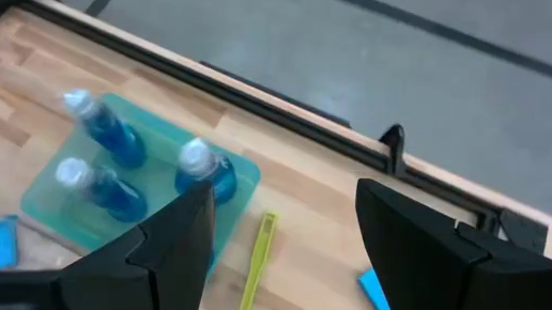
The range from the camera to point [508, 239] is 47.2 centimeters.
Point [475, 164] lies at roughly 143.4 centimeters from the camera.
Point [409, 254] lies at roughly 8.0 centimeters from the camera.
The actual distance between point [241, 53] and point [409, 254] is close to 158.4 centimeters.
